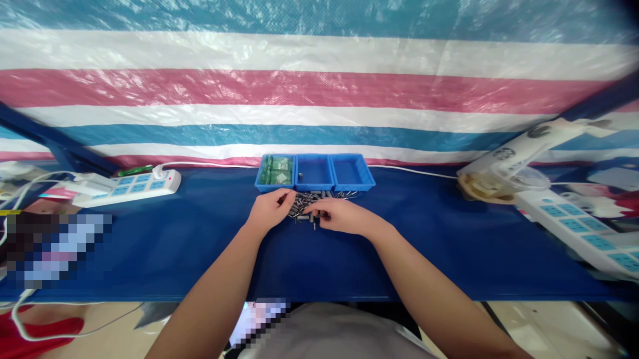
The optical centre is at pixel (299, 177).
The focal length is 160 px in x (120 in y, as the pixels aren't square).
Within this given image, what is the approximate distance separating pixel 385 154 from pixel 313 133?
238 millimetres

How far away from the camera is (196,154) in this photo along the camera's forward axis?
44.9 cm

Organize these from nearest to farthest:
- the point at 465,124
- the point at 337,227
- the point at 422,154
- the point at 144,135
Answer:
the point at 337,227 → the point at 465,124 → the point at 144,135 → the point at 422,154

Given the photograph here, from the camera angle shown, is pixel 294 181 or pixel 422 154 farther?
pixel 422 154

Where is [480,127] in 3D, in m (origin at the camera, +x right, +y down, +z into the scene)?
(0.413, -0.152, 0.358)

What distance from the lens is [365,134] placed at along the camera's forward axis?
1.328 feet

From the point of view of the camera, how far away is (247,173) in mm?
510

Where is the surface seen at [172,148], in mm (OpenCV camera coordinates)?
(-344, -108, 429)

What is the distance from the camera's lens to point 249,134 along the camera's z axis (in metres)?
0.403

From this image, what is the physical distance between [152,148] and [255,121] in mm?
315

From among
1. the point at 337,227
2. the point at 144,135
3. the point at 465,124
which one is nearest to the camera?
the point at 337,227

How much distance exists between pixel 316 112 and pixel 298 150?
0.475 feet

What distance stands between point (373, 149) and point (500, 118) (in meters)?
0.253

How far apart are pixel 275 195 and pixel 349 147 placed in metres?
0.291

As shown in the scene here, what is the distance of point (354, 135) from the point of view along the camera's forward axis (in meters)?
0.409

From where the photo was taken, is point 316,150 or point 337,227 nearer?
point 337,227

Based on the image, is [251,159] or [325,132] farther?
[251,159]

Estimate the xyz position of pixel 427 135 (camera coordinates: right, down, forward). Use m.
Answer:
(0.315, -0.138, 0.384)

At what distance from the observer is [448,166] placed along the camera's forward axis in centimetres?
49.8

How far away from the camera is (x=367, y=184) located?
15.04 inches

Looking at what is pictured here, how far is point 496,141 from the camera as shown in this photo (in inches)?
16.03

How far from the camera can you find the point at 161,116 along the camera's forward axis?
0.340 meters

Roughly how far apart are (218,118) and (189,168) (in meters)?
0.262
